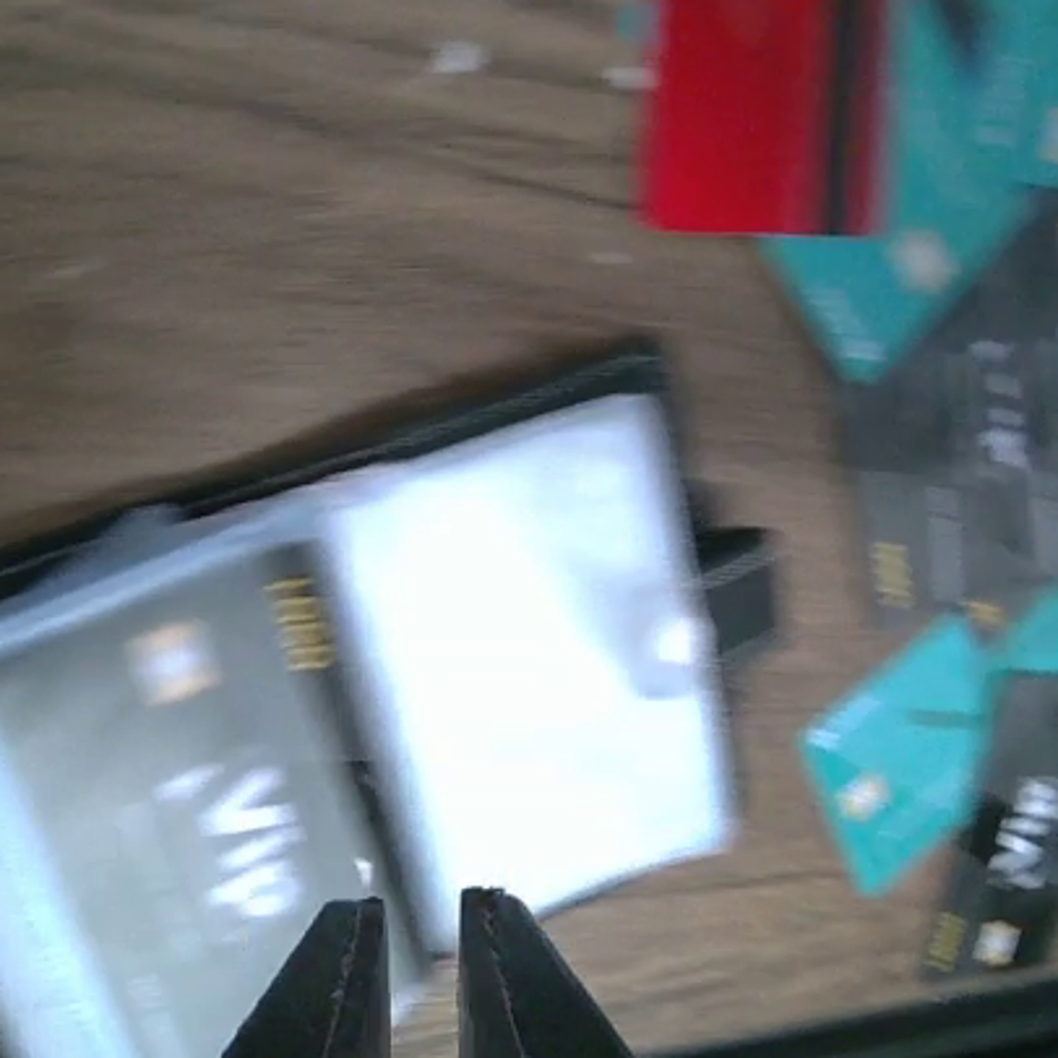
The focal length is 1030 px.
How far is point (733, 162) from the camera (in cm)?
18.6
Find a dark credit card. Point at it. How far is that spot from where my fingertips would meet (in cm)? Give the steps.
Where the fingertips would meet: pixel (426, 957), depth ~ 9.5 cm
Dark credit card: pixel (175, 730), depth ~ 15.3 cm
Ahead = object depth - fingertip depth = 15.3 - 9.5 = 5.8 cm
Right of the fingertips ~ -3.7 cm
Down from the fingertips ~ -1.3 cm
Distance = sqrt(ahead**2 + right**2 + down**2) = sqrt(5.8**2 + (-3.7)**2 + (-1.3)**2) = 7.0 cm
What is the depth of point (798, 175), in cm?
19.1
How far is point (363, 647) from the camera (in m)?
0.17
